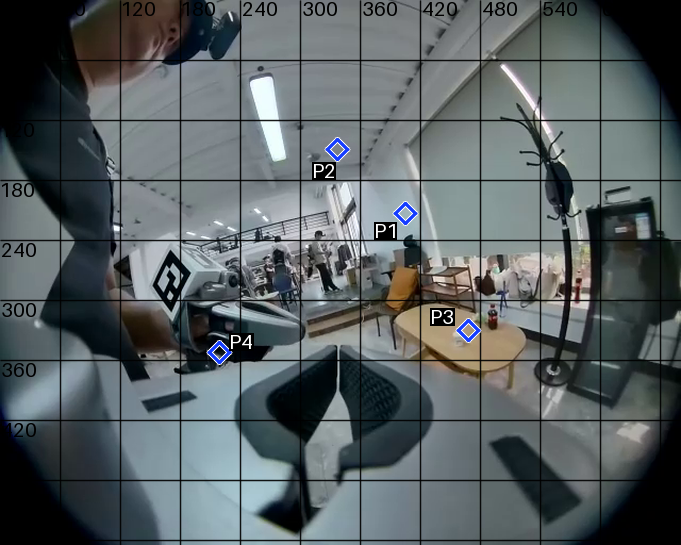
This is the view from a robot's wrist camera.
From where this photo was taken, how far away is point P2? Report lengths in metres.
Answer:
2.39 m
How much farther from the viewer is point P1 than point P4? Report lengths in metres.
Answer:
2.26 m
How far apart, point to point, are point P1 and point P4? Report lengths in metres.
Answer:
2.74 m
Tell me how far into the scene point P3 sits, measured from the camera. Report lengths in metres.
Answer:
0.84 m
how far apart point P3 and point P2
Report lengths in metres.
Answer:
3.03 m
